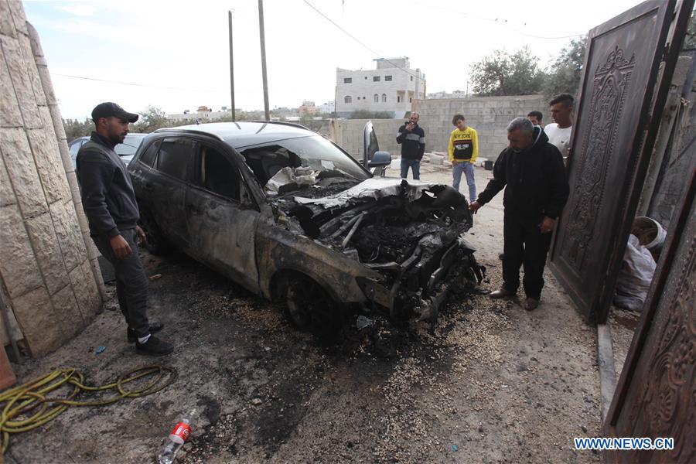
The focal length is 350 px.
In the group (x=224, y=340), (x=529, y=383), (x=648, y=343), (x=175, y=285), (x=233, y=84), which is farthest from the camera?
(x=233, y=84)

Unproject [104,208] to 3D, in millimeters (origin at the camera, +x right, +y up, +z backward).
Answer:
(-1721, 166, -2479)

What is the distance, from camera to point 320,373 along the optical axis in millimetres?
2678

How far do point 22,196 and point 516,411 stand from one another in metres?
3.80

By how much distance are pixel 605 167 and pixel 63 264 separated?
4.81 meters

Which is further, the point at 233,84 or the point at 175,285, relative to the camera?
the point at 233,84

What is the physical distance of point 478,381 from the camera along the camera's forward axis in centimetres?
261

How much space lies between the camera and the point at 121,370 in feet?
9.02

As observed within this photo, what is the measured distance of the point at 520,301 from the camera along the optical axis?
12.1ft

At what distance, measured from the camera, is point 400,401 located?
242cm

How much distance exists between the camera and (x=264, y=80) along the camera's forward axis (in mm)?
13500

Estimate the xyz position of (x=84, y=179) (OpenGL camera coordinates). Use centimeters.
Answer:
(-184, 37, -246)

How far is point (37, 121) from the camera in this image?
2.72m

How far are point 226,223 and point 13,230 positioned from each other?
1465 millimetres

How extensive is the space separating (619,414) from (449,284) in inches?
56.9

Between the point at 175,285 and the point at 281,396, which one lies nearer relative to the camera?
the point at 281,396

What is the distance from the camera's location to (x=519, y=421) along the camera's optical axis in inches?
89.9

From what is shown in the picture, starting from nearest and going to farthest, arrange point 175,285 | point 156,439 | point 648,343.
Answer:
point 648,343 → point 156,439 → point 175,285

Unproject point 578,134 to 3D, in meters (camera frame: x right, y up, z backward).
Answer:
(2.51, 1.06, -3.83)

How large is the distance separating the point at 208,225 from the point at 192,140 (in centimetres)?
99

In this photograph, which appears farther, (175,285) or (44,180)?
(175,285)

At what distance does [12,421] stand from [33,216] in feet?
4.62

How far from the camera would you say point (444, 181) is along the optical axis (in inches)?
388
